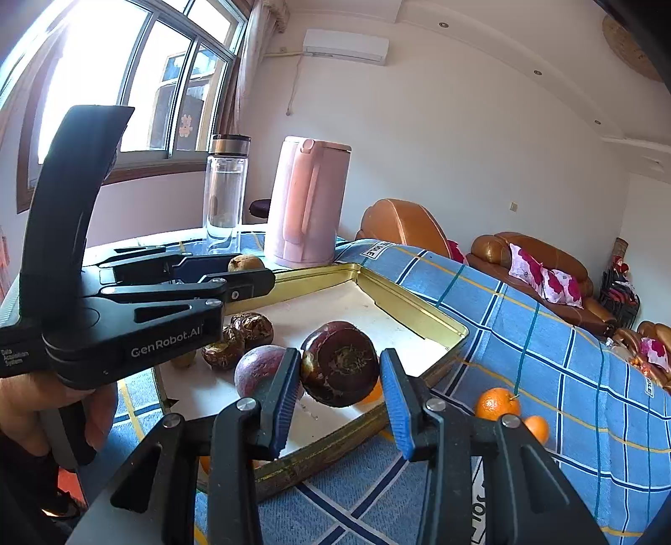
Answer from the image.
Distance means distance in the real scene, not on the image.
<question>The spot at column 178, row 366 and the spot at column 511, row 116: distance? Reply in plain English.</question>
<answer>The segment joining the spot at column 178, row 366 and the spot at column 511, row 116 has a length of 3.20 m.</answer>
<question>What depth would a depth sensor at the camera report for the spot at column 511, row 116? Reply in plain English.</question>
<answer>The spot at column 511, row 116 lies at roughly 1.81 m from the camera.</answer>
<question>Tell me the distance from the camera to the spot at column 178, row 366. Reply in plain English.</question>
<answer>The distance between the camera and the spot at column 178, row 366 comes out to 0.18 m.</answer>
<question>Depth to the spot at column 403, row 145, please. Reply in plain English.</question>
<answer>Along the camera's viewing axis, the spot at column 403, row 145 is 2.12 m out.</answer>
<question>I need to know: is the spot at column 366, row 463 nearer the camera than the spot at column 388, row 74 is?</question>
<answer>yes</answer>
